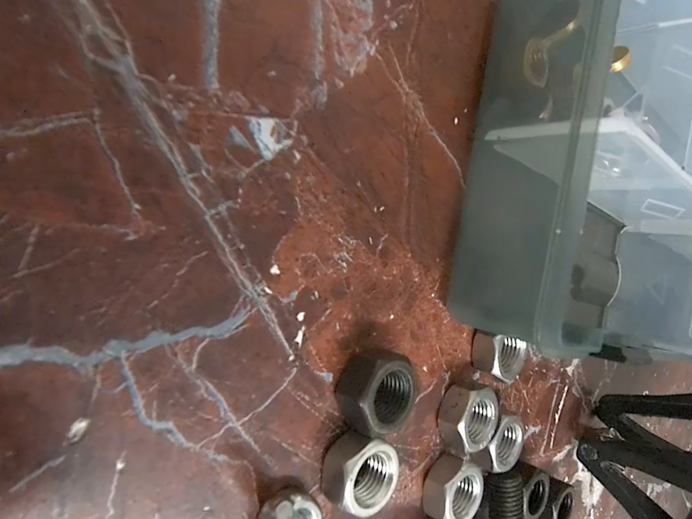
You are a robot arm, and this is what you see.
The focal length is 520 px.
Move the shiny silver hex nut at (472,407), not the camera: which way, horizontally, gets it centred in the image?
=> Left
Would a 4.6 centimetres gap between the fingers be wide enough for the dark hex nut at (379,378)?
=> Yep
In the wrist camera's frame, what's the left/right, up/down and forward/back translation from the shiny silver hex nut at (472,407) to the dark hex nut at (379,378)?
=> Left: 3.4 centimetres; up: 1.5 centimetres; back: 4.2 centimetres
